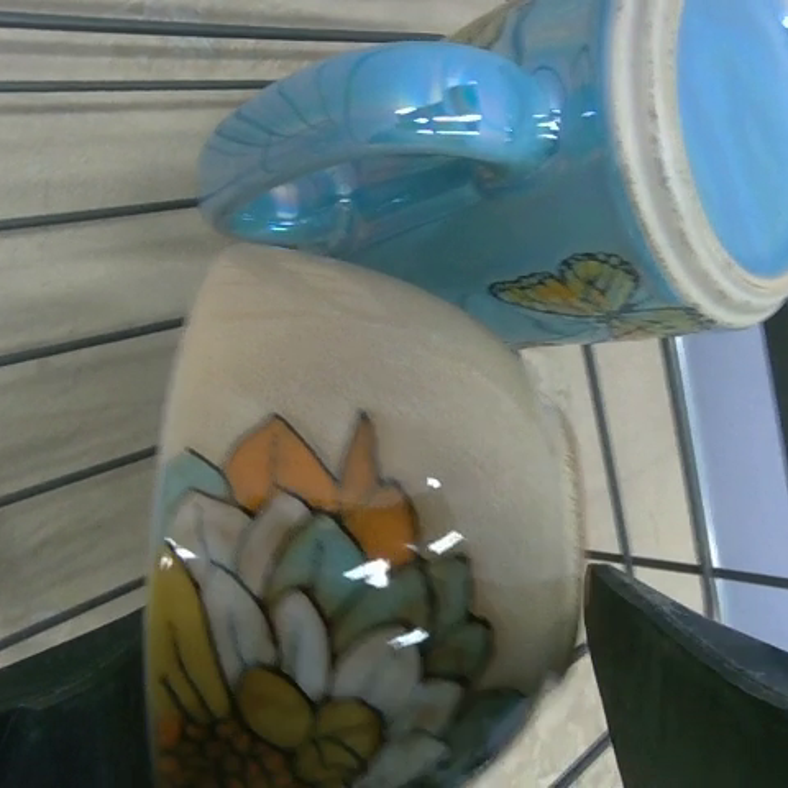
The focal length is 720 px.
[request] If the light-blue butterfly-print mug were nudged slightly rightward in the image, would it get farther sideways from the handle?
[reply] Yes.
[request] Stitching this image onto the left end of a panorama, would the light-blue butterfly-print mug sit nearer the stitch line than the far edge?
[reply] Yes.
